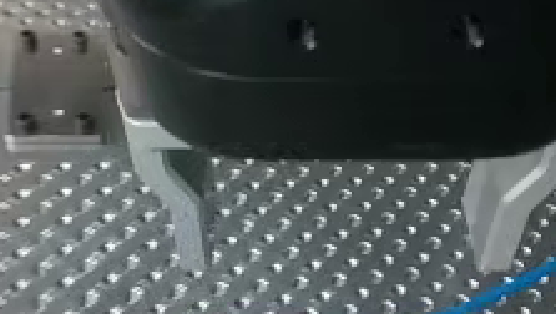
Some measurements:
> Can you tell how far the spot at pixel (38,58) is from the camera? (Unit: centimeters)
From where the picture was taken, the spot at pixel (38,58) is about 46.9 cm away.
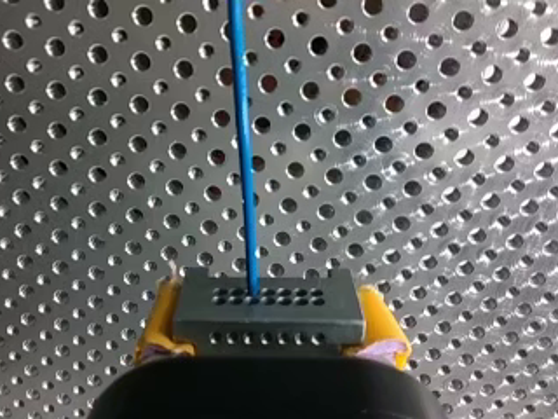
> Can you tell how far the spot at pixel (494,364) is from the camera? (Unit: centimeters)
From where the picture was taken, the spot at pixel (494,364) is about 31.9 cm away.
